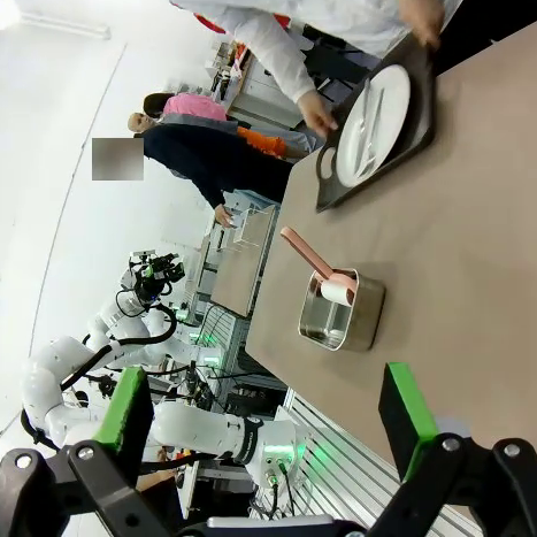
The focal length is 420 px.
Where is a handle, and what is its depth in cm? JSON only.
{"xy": [291, 237], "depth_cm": 64.5}
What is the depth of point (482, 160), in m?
0.476
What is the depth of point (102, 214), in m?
3.812
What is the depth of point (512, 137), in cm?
42.9
